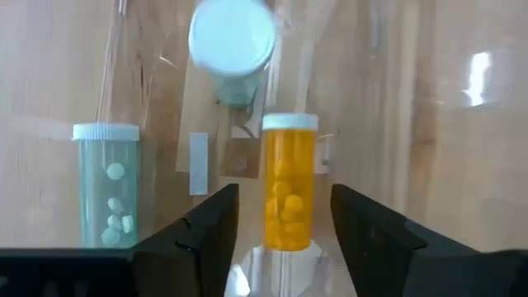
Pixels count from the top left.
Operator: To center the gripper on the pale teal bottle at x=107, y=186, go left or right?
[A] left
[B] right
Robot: A
